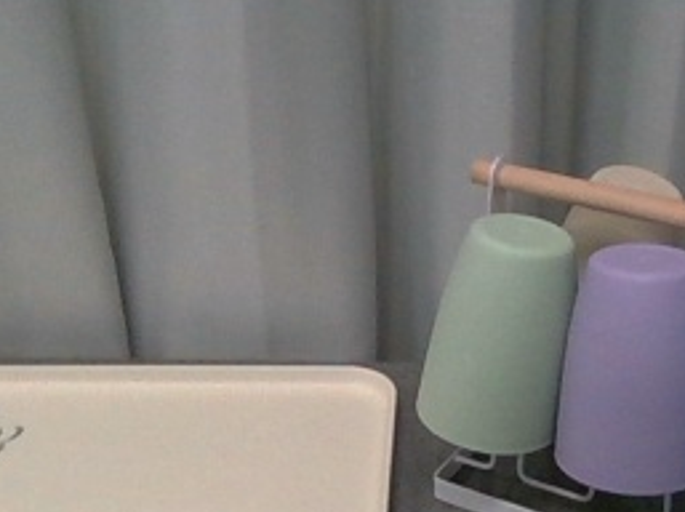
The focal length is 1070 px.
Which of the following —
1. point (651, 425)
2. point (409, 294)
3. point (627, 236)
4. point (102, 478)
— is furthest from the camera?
point (409, 294)

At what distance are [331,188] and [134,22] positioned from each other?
0.15 metres

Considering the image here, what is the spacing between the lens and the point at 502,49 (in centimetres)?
64.8

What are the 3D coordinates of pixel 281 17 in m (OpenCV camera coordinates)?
(-0.035, -0.138, 0.645)

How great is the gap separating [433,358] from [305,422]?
15.2 cm

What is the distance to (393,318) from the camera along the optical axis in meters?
0.76

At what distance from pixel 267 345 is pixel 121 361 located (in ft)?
0.34

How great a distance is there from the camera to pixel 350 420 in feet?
2.22

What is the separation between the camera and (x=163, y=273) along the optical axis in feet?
2.40

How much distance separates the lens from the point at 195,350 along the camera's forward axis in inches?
29.67

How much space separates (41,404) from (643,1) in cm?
46.2

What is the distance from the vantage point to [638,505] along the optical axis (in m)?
0.56

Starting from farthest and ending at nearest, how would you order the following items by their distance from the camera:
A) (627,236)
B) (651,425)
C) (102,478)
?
(102,478) > (627,236) > (651,425)

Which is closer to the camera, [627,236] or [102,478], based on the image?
[627,236]

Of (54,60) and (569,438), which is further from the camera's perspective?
(54,60)

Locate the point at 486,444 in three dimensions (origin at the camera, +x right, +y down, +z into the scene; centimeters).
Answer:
(7.4, 9.7, 53.9)

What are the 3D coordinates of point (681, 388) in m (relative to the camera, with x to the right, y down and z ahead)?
(0.157, 0.061, 0.479)

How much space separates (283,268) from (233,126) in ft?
0.33

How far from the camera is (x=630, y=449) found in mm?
490

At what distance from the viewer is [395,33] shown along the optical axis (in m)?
0.68

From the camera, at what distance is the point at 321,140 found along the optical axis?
68.5cm

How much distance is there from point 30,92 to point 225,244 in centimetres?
14.9

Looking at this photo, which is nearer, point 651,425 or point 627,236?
point 651,425
